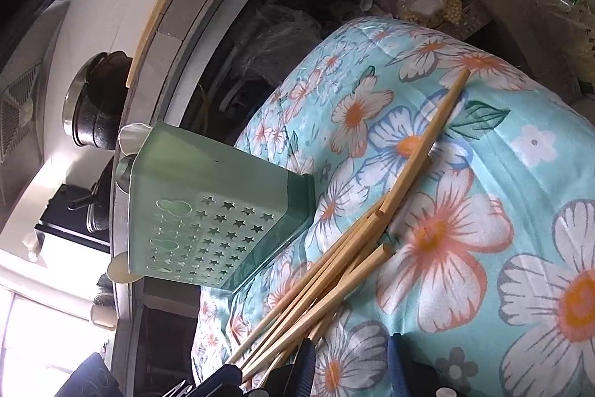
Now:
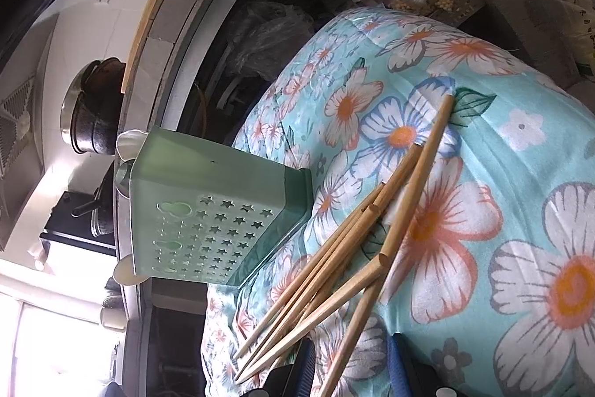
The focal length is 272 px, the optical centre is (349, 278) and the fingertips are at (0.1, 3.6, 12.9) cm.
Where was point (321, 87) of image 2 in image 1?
[328, 93]
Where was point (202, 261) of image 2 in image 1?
[197, 263]
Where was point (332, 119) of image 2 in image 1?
[339, 126]
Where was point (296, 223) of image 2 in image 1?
[296, 229]
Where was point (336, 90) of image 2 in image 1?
[344, 97]
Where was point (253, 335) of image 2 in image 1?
[248, 341]
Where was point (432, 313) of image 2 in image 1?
[439, 323]
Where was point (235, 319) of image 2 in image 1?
[228, 324]
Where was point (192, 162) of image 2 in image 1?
[195, 160]
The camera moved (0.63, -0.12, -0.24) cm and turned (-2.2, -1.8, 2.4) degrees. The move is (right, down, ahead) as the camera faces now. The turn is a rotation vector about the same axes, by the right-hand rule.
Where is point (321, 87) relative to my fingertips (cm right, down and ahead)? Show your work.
Match in image 1: (328, 93)
Lens distortion: too large to triangulate
Depth ≈ 21.4 cm
Right of the camera ≈ -2.7 cm
Down from the camera ≈ -18.4 cm
From the fingertips = (right, down, depth) - fingertips = (-2.7, -18.4, 21.4) - (0.1, 3.6, 12.9) = (-2.8, -22.0, 8.5) cm
Would the fingertips close on that exact spot? no
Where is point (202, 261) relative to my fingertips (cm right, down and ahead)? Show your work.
Match in image 1: (197, 263)
Lens distortion: too large to triangulate
Depth ≈ 26.2 cm
Right of the camera ≈ -15.8 cm
Down from the camera ≈ -1.9 cm
From the fingertips = (right, down, depth) - fingertips = (-15.8, -1.9, 26.2) - (0.1, 3.6, 12.9) = (-15.9, -5.5, 13.3) cm
Would the fingertips close on that exact spot? no
